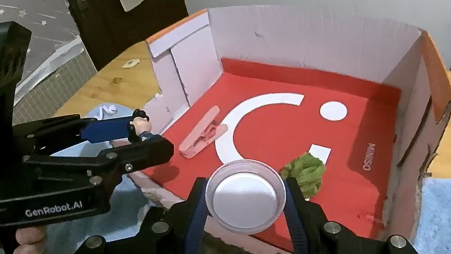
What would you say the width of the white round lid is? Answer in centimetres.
Approx. 4.1 centimetres
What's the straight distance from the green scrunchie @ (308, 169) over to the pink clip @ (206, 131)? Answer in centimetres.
Approx. 11.7 centimetres
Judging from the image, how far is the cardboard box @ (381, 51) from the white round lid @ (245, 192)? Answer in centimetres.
Approx. 20.6 centimetres
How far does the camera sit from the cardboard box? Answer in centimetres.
Approx. 20.3 centimetres
